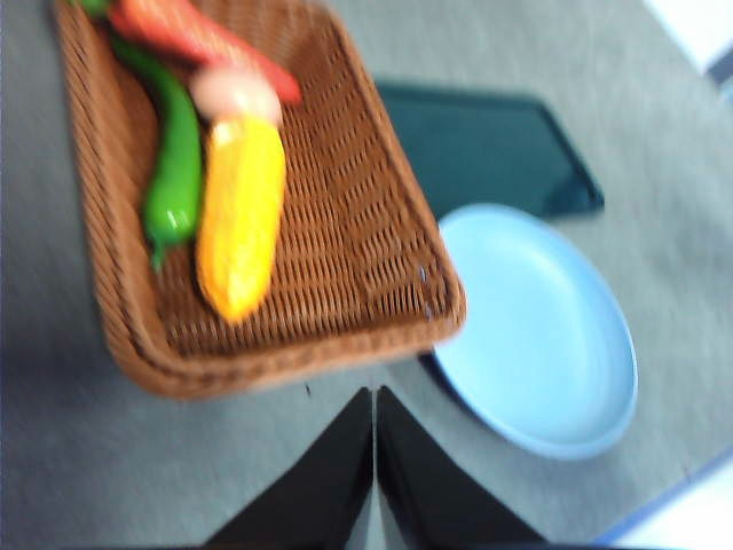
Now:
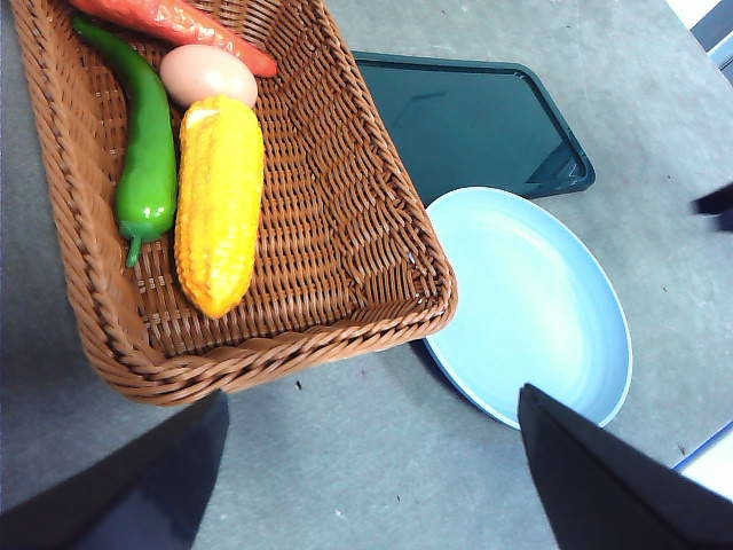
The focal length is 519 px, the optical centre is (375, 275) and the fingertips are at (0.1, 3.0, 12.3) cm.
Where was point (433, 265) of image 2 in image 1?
[443, 277]
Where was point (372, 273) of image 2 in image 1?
[383, 284]
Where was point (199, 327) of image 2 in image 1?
[215, 330]
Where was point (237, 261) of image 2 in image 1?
[255, 270]
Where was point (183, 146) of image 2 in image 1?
[209, 158]
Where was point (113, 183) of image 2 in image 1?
[141, 192]
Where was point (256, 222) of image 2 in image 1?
[274, 234]
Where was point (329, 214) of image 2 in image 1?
[343, 227]
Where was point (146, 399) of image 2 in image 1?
[162, 392]
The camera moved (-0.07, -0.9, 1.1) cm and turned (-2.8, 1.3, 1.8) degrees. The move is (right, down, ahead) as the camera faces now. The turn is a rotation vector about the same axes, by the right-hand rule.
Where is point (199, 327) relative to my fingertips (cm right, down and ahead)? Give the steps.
Same point in image 1: (215, 330)
Lens distortion: small
With the camera's turn undone = (215, 330) rotated by (2.8, -1.3, -1.8) degrees = (204, 310)
Parallax in y = 310 - 327 = -17 px
Pixels from centre = 310 - 275 = 35 px
Depth = (focal length * move down - pixels from centre * move ahead) / parallax = (519 * (-0.9) - 35 * 1.1) / (-17) = (-467.1 - 38.5) / (-17) = -505.6 / (-17) = 29.7 cm
Right of the camera = (x - centre x) * depth / focal length = (199 - 375) * 29.7 / 519 = -10.1 cm
Down from the camera = (y - centre y) * depth / focal length = (327 - 275) * 29.7 / 519 = 3.0 cm
From the fingertips = (right, down, depth) - fingertips = (-10.1, 3.0, 29.7) - (0.1, 3.0, 12.3) = (-10.2, 0.0, 17.4) cm
Is that point where the fingertips would close? no
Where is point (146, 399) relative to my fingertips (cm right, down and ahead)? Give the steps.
Same point in image 1: (162, 392)
Lens distortion: small
With the camera's turn undone = (162, 392) rotated by (2.8, -1.3, -1.8) degrees = (154, 373)
Parallax in y = 373 - 399 = -26 px
Pixels from centre = 373 - 275 = 98 px
Depth = (focal length * move down - pixels from centre * move ahead) / parallax = (519 * (-0.9) - 98 * 1.1) / (-26) = (-467.1 - 107.8) / (-26) = -574.9 / (-26) = 22.1 cm
Right of the camera = (x - centre x) * depth / focal length = (146 - 375) * 22.1 / 519 = -9.8 cm
Down from the camera = (y - centre y) * depth / focal length = (399 - 275) * 22.1 / 519 = 5.3 cm
From the fingertips = (right, down, depth) - fingertips = (-9.8, 5.3, 22.1) - (0.1, 3.0, 12.3) = (-9.9, 2.3, 9.8) cm
Is that point where the fingertips would close? no
